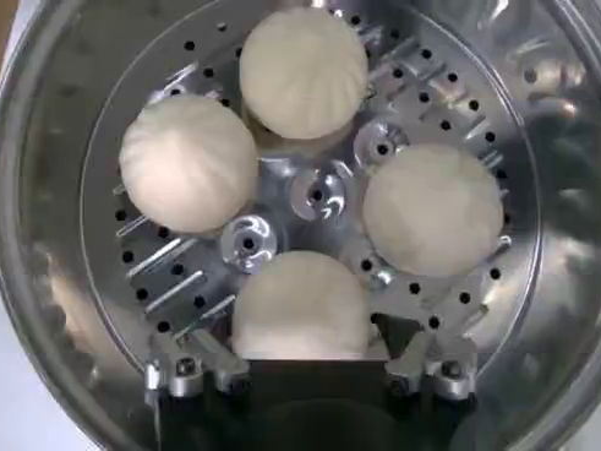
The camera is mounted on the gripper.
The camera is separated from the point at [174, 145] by 20cm.
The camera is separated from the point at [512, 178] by 26cm.
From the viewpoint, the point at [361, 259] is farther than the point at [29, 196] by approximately 7cm.
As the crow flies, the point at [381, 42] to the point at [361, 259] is 14cm.
